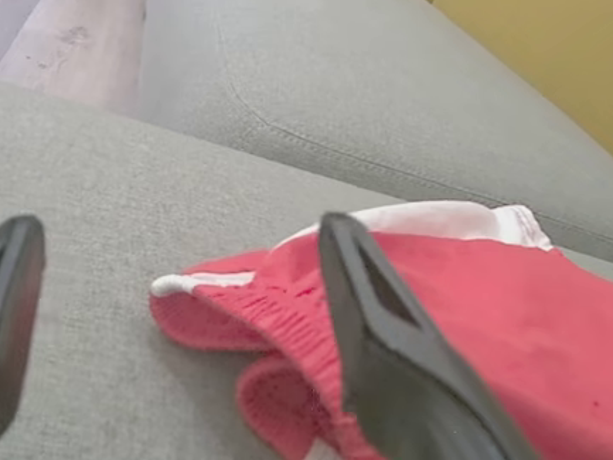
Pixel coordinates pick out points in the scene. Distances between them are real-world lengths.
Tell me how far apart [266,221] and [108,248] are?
0.317 feet

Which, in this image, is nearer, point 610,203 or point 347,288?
point 347,288

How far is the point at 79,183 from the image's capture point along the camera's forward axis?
0.975 ft

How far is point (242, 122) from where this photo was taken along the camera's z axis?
0.599 metres

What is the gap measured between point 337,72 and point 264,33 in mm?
111

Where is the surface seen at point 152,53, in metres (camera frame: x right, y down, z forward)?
(-0.225, -0.260, 0.981)

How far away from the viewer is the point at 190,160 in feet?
1.236

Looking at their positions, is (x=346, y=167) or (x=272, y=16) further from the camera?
(x=272, y=16)

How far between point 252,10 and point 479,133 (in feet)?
0.966

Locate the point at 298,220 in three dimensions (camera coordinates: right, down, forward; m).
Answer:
(-0.005, -0.005, 0.356)

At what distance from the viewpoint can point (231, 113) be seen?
0.607 m

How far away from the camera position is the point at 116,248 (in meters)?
0.267

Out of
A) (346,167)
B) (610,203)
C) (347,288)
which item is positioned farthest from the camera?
(610,203)

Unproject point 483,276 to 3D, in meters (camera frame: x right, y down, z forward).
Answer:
(0.081, 0.021, 0.348)

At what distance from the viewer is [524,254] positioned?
0.375m

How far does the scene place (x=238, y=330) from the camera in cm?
22.3

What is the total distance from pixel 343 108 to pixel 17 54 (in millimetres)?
887

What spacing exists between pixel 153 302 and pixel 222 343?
27 mm

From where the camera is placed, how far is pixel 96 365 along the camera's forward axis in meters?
0.213

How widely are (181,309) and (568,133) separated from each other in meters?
0.741

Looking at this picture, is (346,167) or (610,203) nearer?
(346,167)

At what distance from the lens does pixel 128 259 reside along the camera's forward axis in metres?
0.263

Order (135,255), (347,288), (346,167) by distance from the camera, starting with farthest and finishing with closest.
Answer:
(346,167), (135,255), (347,288)
